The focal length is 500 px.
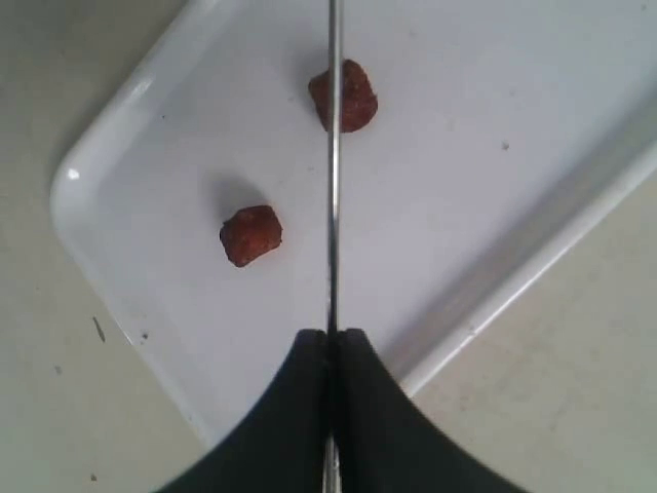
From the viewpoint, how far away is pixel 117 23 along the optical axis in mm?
265

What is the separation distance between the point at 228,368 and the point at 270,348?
2.2 centimetres

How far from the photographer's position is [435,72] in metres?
0.20

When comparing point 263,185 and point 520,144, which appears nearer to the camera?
point 520,144

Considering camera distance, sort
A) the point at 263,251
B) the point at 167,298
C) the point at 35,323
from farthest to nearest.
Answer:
the point at 35,323 → the point at 167,298 → the point at 263,251

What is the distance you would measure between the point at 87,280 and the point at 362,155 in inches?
6.01

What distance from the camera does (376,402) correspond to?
0.275ft

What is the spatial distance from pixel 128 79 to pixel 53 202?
7.4 centimetres

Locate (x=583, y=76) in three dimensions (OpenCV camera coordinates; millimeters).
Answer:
(94, -55, 187)

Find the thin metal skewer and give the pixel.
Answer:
[334,175]

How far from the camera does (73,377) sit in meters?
0.25

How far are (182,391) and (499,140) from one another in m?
0.17

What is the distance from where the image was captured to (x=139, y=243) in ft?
0.81

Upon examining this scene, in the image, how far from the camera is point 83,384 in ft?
0.82

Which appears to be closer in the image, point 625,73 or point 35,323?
point 625,73

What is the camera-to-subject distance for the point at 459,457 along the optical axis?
0.07 meters

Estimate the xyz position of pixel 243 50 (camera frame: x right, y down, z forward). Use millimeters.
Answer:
(-38, -82, 236)

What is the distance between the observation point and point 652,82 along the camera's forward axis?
0.18 m

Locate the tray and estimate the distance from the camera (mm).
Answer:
[534,248], 182 mm
